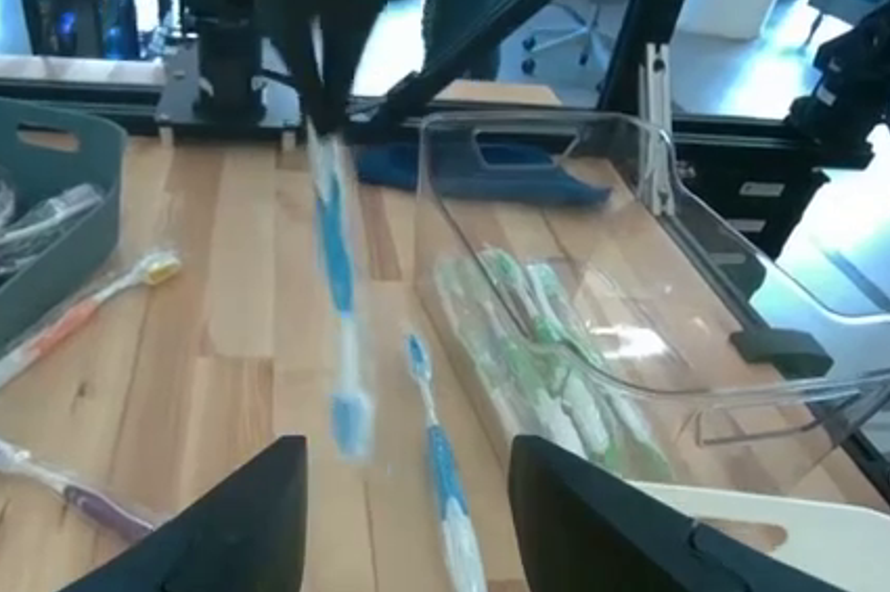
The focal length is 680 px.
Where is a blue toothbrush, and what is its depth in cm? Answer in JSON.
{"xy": [350, 402], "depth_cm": 37.6}
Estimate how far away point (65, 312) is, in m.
0.406
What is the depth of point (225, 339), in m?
0.409
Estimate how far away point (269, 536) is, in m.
0.073
